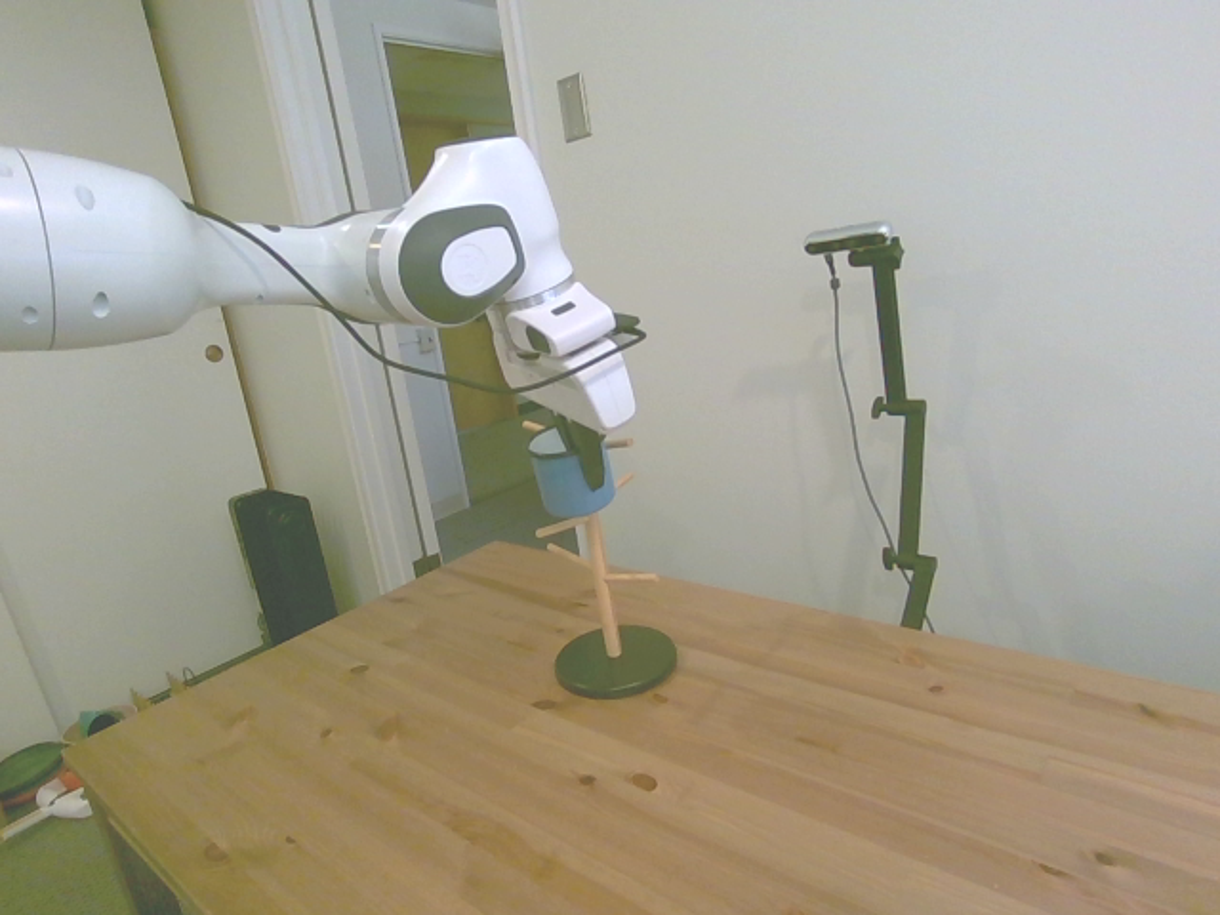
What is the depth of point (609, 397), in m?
0.643
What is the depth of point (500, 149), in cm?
59.4
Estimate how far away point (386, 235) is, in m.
0.567
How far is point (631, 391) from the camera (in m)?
0.654
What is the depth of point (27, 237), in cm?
38.4
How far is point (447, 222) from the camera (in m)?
0.558
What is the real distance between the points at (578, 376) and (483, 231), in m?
0.137
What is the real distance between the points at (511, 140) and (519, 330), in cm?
15.2
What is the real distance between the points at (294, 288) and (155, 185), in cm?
16.9
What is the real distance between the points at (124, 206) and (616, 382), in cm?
36.3
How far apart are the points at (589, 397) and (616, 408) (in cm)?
2.7
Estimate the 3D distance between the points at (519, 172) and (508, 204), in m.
0.028
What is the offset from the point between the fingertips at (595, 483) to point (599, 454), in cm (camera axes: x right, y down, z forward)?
0.4, -3.0, -2.4
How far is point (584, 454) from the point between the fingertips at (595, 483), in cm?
4.8
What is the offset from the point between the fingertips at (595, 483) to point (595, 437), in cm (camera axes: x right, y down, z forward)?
0.1, -4.7, -3.7
